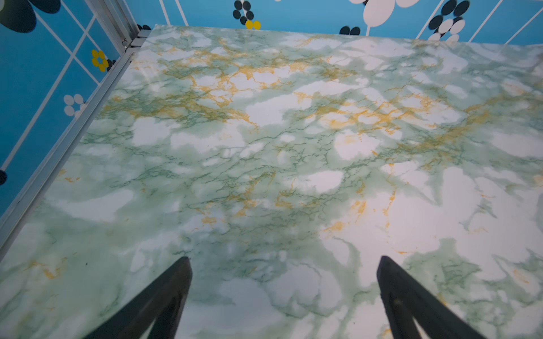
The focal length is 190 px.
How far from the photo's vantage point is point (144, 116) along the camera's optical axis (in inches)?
9.70

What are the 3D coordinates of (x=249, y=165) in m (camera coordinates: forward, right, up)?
(0.216, -0.034, -0.006)

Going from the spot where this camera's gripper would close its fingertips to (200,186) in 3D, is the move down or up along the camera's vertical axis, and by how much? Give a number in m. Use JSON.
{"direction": "up", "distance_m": 0.024}

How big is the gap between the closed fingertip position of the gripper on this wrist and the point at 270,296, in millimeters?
83

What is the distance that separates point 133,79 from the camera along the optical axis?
285mm

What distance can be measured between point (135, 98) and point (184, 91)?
0.065m

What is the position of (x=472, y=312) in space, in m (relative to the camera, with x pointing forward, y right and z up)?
(0.158, 0.159, -0.120)

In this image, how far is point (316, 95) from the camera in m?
0.279

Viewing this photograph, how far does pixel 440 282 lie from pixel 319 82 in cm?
26.1

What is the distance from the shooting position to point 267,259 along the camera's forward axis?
6.70 inches

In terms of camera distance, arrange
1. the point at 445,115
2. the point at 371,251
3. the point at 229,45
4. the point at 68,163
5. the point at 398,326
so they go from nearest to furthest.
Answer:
1. the point at 398,326
2. the point at 371,251
3. the point at 68,163
4. the point at 445,115
5. the point at 229,45

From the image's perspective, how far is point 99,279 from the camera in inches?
6.17

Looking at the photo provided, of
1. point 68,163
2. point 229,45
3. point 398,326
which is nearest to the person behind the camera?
point 398,326

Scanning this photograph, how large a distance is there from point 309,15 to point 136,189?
384 mm

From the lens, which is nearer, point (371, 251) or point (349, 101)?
point (371, 251)

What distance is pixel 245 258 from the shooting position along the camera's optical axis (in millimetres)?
169

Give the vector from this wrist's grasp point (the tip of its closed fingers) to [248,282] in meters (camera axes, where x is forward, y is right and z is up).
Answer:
(0.066, -0.027, -0.047)

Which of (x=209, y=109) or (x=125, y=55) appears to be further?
(x=125, y=55)

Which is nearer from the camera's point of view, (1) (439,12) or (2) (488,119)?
(2) (488,119)

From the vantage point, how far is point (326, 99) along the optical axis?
275 mm

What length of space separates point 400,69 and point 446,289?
0.303 m

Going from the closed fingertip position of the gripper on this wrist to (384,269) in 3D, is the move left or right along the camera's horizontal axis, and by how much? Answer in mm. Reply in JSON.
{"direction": "right", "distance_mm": 49}

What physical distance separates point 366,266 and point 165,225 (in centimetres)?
19.0

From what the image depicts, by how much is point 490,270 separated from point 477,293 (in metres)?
0.027

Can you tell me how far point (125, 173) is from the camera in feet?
0.672

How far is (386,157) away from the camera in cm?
23.2

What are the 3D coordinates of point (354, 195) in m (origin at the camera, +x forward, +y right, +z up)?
(0.205, 0.080, -0.037)
